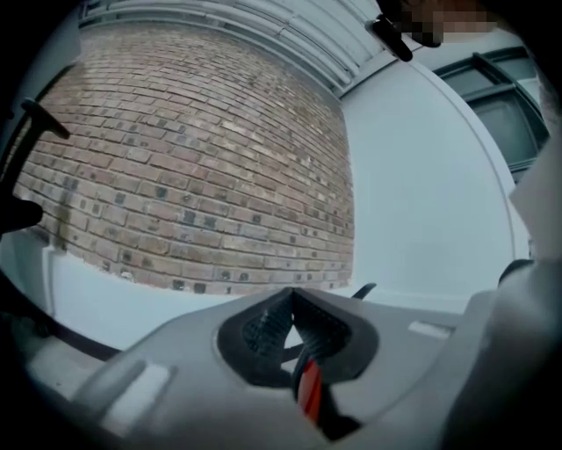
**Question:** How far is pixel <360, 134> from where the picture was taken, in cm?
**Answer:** 105.0 cm

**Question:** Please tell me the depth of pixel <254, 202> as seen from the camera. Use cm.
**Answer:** 54.5 cm

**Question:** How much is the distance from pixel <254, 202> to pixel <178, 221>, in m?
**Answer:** 0.297 m

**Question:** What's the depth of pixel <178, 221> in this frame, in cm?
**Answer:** 37.9 cm

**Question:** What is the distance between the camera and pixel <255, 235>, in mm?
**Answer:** 530 mm

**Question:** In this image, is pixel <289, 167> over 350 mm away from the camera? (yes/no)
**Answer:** yes

